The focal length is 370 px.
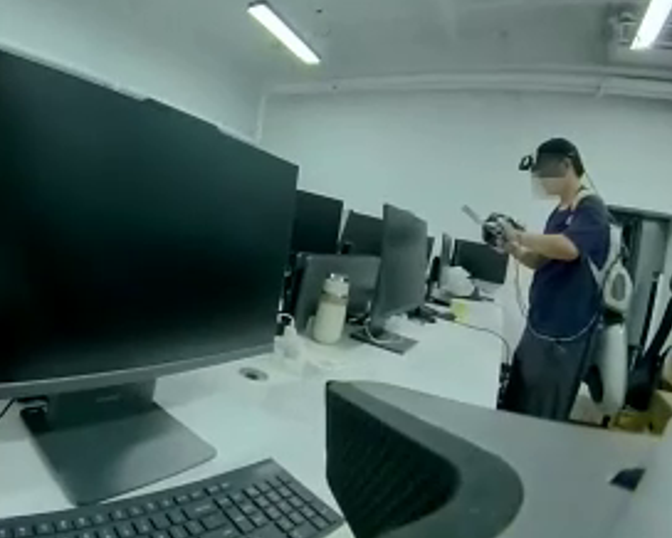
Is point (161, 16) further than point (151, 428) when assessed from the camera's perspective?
Yes

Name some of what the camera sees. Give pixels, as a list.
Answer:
- person (559, 275)

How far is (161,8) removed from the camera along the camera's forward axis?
10.008 feet

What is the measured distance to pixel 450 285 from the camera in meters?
2.98

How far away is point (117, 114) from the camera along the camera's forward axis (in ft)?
0.99

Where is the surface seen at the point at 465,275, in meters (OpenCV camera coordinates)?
(1.018, 0.060, 3.132)

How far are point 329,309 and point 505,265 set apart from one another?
3268 mm

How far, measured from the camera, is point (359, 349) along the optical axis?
1222 millimetres

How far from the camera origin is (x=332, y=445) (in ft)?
0.31

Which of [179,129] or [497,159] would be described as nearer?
[179,129]

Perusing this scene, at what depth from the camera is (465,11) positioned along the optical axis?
3.52m

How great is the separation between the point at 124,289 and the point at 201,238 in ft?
0.41

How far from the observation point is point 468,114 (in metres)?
4.18

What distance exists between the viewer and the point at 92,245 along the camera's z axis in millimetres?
307

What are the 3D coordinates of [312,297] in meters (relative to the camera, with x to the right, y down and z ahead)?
(-0.070, 0.089, 1.204)

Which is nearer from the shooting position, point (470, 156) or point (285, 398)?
point (285, 398)

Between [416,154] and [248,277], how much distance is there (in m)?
4.15

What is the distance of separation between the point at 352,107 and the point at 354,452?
4.89 m
